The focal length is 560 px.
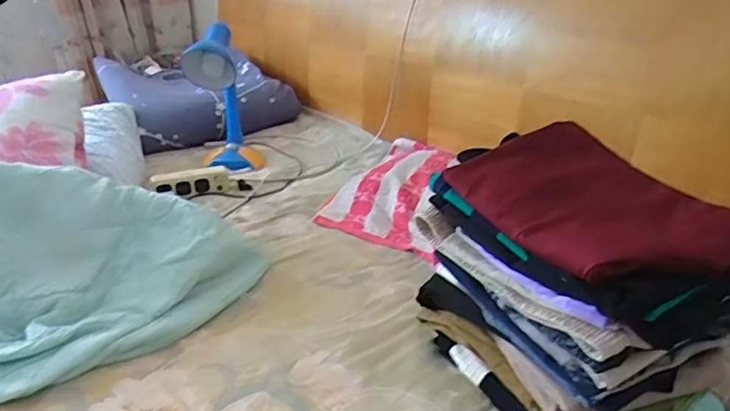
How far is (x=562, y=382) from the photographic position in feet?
2.041

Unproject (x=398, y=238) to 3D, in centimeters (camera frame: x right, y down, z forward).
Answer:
(6.7, 6.7, 113.3)

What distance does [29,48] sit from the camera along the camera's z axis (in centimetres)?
207.6

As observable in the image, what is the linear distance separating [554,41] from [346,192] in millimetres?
522

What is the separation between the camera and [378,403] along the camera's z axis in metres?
0.728

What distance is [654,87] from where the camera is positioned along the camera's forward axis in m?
0.959

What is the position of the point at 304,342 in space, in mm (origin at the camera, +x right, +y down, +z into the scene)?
(-91, 206, 844)

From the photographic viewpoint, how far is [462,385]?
765 mm

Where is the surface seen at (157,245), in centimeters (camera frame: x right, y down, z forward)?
(-34.5, 6.6, 93.1)

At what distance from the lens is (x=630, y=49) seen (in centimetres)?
97.8

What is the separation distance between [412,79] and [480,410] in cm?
87.8

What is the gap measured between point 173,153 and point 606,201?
3.958 ft

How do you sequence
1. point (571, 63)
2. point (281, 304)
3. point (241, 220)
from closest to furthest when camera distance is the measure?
point (281, 304), point (571, 63), point (241, 220)

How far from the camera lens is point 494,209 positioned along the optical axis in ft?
2.105

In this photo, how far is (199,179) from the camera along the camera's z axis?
1.295m

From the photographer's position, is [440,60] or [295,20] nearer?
[440,60]

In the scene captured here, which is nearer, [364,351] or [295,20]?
[364,351]

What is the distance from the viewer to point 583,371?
1.959ft

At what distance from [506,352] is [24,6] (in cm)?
208.3

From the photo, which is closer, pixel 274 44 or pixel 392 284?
pixel 392 284

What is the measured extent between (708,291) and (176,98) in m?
1.343

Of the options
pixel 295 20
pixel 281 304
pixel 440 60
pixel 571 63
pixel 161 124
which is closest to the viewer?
pixel 281 304

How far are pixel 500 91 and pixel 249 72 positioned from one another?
2.786 feet
